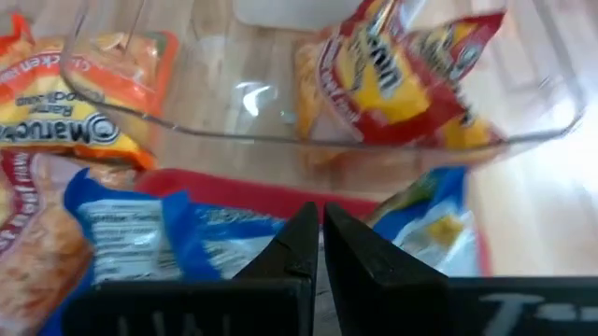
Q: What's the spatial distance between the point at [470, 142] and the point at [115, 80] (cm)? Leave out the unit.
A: 23.3
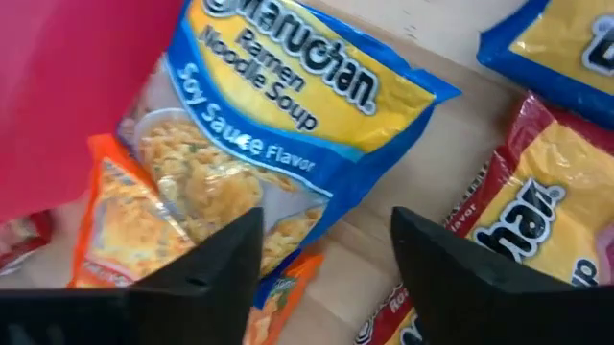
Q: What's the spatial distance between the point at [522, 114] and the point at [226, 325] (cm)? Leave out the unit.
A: 11.5
